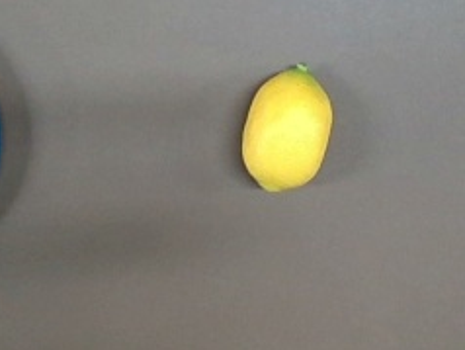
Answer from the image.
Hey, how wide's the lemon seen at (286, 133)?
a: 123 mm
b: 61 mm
b

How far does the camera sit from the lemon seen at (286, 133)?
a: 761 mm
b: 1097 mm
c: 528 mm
c

